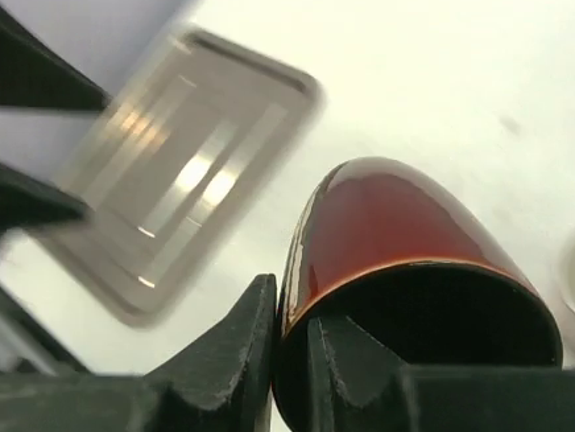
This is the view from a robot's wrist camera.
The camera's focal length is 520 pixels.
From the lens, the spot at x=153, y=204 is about 24 inches away.
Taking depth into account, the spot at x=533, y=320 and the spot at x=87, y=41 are 28 inches apart.
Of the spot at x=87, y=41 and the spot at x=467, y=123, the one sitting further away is the spot at x=87, y=41.
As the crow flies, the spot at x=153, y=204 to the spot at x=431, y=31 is 15 inches.
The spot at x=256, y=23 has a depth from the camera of 27 inches.
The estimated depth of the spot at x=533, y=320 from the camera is 5 inches.
